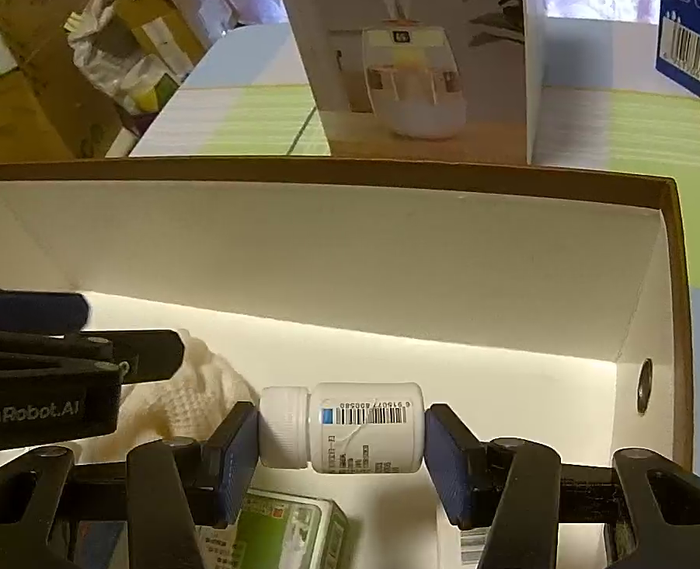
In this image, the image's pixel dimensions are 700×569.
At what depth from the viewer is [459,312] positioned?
0.254 metres

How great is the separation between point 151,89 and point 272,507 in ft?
2.767

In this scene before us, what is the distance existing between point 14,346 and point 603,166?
329 mm

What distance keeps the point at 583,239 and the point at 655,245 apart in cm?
2.6

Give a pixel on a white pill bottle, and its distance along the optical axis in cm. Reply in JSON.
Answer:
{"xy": [350, 428], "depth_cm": 13.1}

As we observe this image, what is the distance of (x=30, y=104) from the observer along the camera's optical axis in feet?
2.888

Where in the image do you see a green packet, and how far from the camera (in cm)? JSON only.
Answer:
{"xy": [290, 532], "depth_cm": 21.0}

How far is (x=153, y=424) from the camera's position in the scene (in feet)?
0.753

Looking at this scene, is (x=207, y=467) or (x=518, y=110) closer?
(x=207, y=467)

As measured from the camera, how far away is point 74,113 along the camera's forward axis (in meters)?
0.978

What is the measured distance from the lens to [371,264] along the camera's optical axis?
244 mm

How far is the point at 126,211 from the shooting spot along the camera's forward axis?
265 mm

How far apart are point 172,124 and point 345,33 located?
0.219 m

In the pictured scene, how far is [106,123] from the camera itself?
3.518 ft

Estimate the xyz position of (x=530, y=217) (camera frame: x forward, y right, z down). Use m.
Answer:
(0.194, 0.062, -0.023)

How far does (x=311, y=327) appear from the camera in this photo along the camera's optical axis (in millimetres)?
304

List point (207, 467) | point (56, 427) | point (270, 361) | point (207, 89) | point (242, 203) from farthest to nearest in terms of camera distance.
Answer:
point (207, 89)
point (270, 361)
point (242, 203)
point (56, 427)
point (207, 467)

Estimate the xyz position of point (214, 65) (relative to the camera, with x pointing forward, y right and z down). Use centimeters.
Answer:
(51.1, -12.7, -20.6)

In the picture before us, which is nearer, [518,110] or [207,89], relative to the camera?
[518,110]
